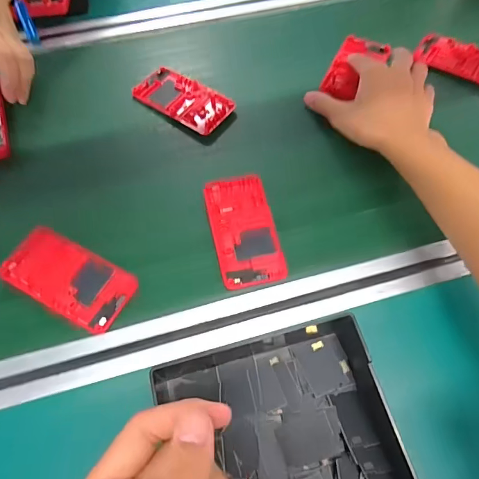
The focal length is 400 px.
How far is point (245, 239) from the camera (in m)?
0.40
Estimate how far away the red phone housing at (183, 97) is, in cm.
49.0
